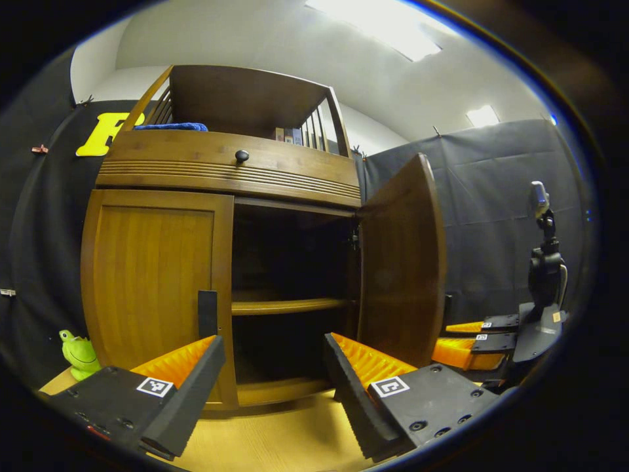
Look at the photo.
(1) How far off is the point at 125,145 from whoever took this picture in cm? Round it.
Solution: 25 cm
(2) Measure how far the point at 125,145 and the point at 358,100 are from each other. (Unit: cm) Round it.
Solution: 241 cm
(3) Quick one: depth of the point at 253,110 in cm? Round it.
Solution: 71 cm
